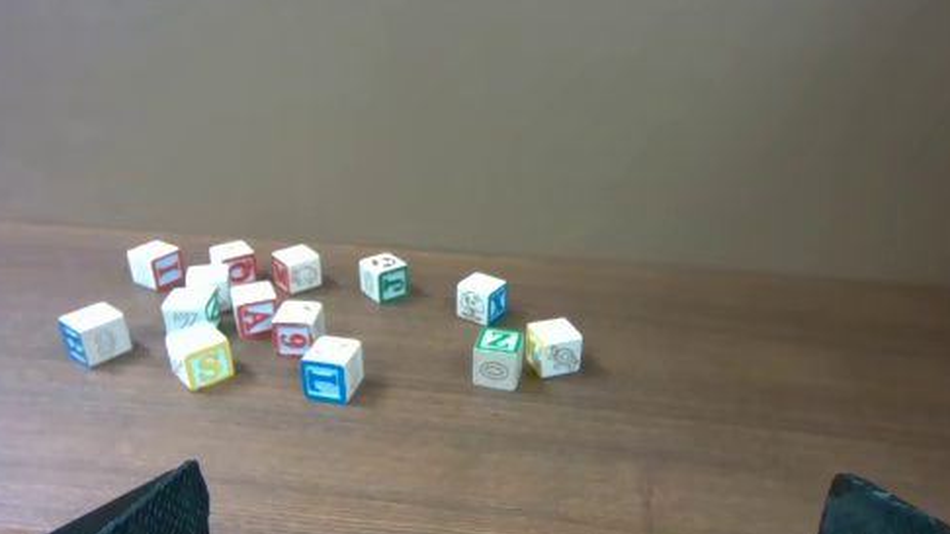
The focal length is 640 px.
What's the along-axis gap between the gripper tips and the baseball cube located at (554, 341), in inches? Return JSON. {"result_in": 12.3}
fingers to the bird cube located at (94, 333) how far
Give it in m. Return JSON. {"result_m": 0.440}
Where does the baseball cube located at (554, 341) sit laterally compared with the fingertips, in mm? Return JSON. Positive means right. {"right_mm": 25}
